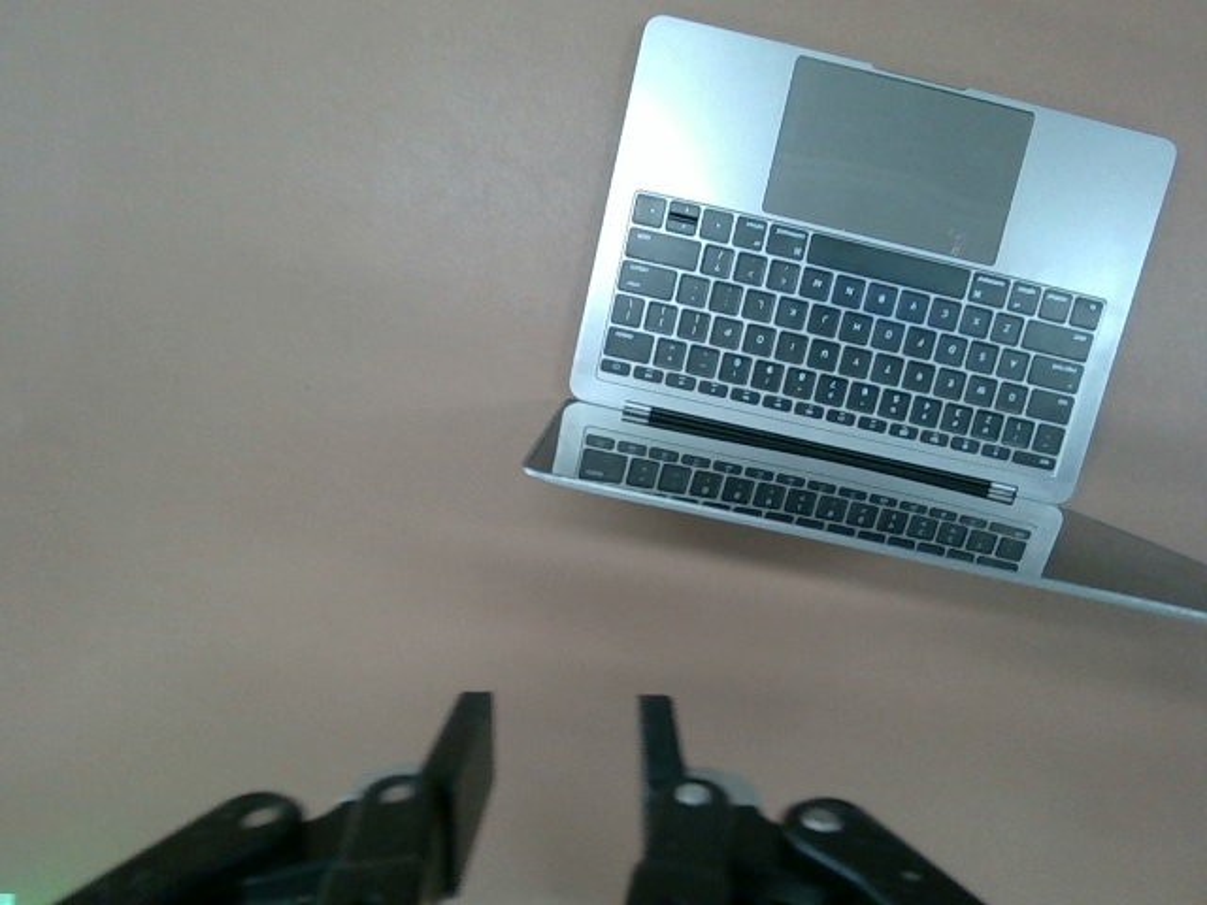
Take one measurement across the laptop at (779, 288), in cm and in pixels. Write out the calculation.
Actual size ≈ 30.2 cm
Edge pixels: (599, 241), (1107, 375)
Size in the image = sqrt((1107 - 599)^2 + (375 - 241)^2) = 525 px
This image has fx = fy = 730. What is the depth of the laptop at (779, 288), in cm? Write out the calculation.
Distance = focal length * actual size / size in the image = 730 * 30.2 / 525 = 42.0 cm
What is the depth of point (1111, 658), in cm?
44.6
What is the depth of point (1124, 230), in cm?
40.7
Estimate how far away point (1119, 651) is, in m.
0.446
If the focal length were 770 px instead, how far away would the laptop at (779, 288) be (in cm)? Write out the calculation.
Distance = focal length * actual size / size in the image = 770 * 30.2 / 525 = 44.3 cm
